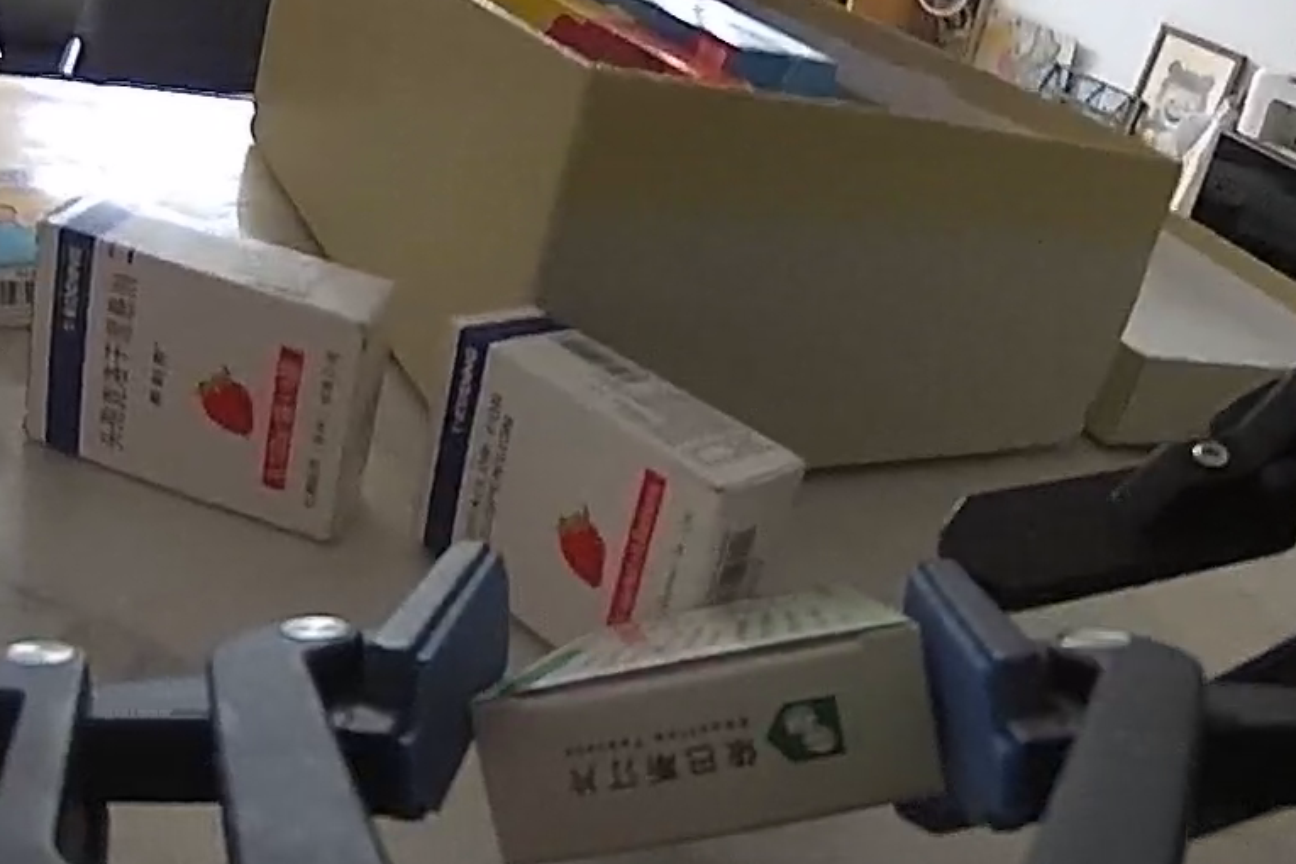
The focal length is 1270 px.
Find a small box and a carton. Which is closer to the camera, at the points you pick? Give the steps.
Small box: at (205, 363), depth ~ 26.5 cm
Carton: at (769, 707), depth ~ 12.8 cm
Compare the depths: 12.8 < 26.5
Closer: carton
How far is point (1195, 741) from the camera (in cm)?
9.0
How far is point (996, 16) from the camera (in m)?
3.40
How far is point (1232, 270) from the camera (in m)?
0.71
